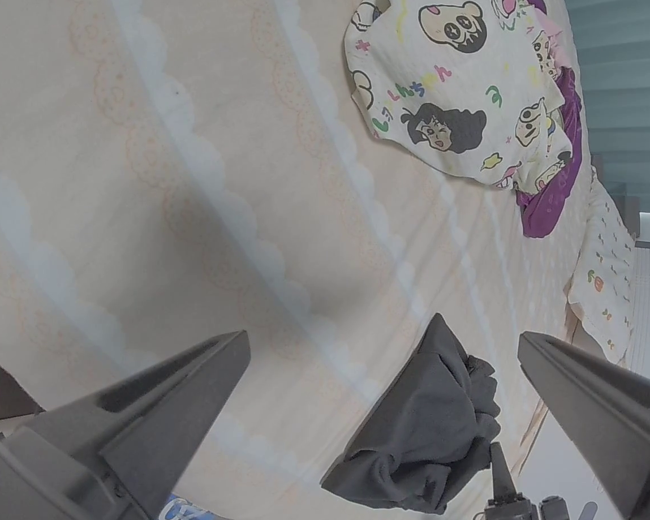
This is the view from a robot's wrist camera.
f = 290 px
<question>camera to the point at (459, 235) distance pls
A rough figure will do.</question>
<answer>26 cm</answer>
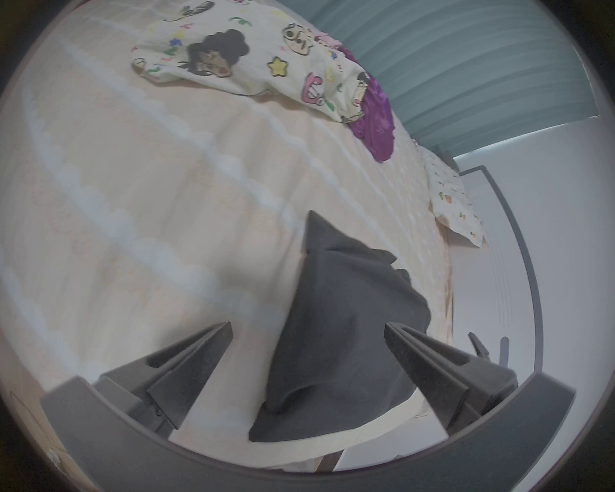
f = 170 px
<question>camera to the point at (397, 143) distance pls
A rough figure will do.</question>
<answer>50 cm</answer>
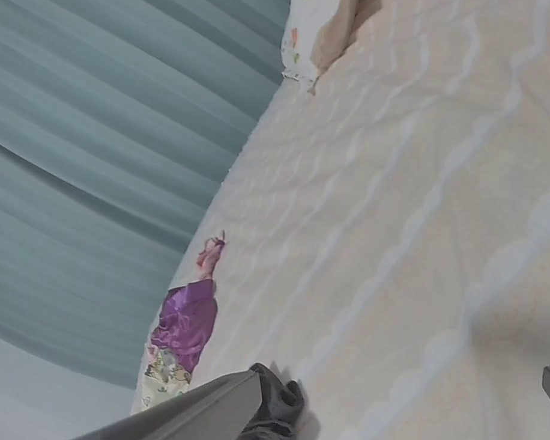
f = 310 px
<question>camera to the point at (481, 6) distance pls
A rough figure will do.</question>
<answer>21 cm</answer>
